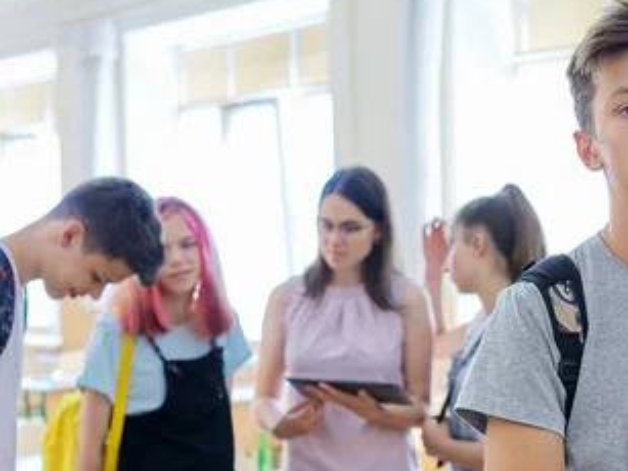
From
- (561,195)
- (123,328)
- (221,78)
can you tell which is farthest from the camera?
(221,78)

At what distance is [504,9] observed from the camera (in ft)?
20.9

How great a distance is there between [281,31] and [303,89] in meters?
0.45

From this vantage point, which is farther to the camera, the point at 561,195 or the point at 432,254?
the point at 561,195

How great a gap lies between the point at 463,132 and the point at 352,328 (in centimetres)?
360

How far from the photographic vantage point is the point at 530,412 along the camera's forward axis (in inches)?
47.1

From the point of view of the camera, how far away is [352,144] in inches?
265

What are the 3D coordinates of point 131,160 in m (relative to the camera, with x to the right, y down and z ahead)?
(-1.33, -0.55, 8.60)

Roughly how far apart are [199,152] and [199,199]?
0.35 m

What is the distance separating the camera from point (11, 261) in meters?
2.05

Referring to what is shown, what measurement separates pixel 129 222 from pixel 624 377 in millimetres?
1216

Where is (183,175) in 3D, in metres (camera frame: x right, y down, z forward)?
(-0.97, -0.45, 8.69)

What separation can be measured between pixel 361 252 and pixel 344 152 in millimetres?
4025

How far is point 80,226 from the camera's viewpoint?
2168 mm

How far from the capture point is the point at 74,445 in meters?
2.63

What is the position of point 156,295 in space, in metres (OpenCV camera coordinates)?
(-0.34, 0.13, 2.51)

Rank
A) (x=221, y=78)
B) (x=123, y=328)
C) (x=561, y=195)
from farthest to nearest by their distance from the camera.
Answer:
(x=221, y=78) → (x=561, y=195) → (x=123, y=328)

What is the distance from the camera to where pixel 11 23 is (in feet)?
31.8

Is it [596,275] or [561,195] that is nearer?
[596,275]

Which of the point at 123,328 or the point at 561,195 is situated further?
the point at 561,195

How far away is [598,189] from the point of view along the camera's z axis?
233 inches

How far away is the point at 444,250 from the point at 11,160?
7.72m

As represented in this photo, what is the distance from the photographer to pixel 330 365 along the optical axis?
9.08 feet
